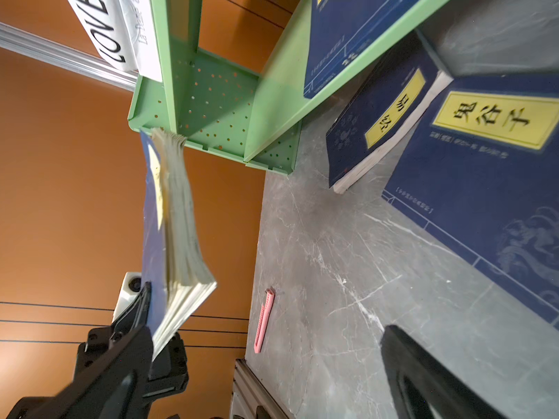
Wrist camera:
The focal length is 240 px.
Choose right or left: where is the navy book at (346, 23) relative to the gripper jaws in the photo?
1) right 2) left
1
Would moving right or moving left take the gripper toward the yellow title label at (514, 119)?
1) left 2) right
2
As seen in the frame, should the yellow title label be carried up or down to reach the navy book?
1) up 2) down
1
